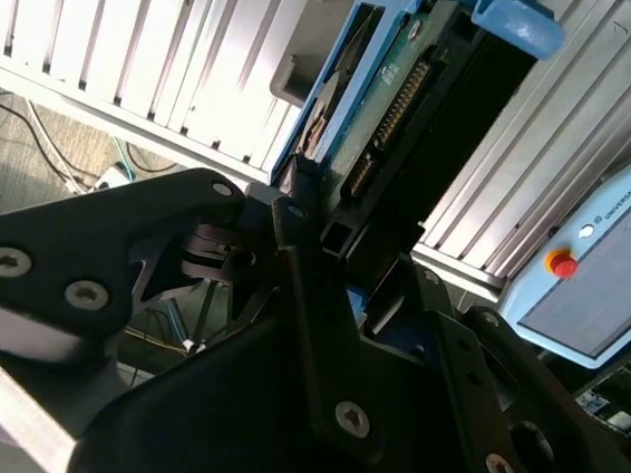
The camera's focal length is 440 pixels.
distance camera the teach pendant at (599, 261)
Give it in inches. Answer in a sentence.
The teach pendant at (599, 261) appears at a camera distance of 22.6in.
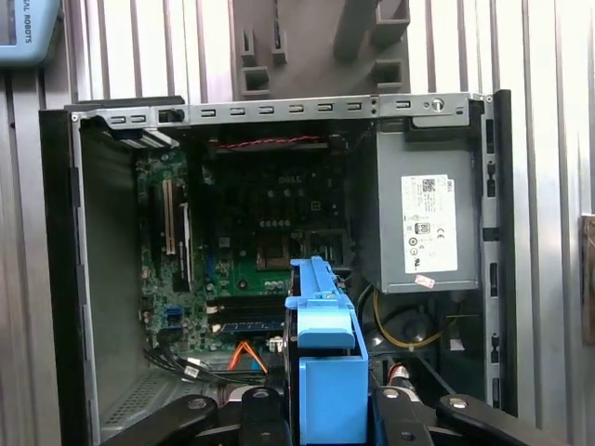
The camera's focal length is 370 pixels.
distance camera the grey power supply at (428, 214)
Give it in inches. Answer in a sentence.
The grey power supply at (428, 214) appears at a camera distance of 11.6in.
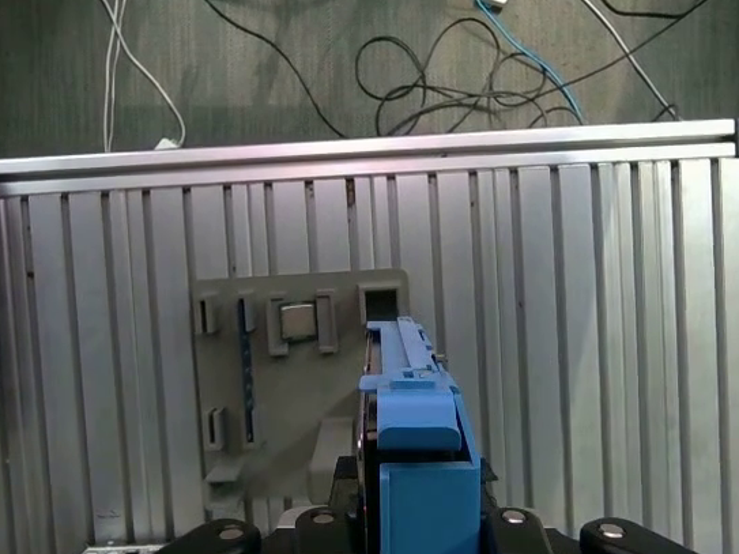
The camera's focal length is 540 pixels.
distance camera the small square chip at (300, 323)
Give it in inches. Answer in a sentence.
The small square chip at (300, 323) appears at a camera distance of 20.1in.
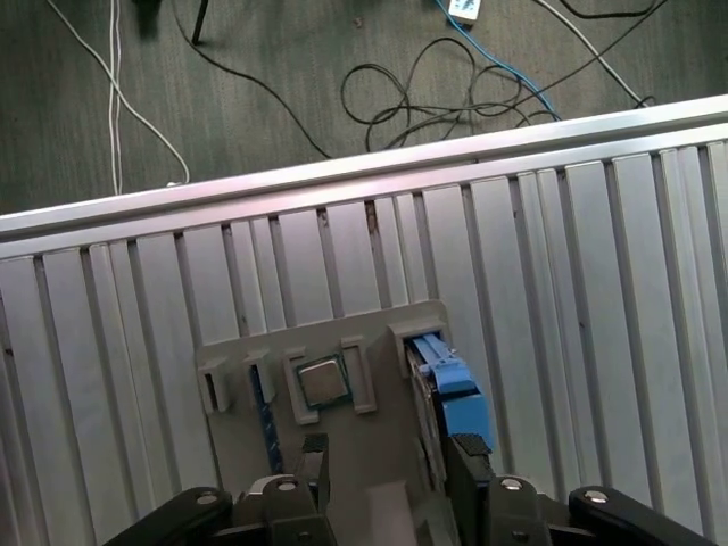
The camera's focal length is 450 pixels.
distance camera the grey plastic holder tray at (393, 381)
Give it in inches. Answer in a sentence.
The grey plastic holder tray at (393, 381) appears at a camera distance of 14.4in.
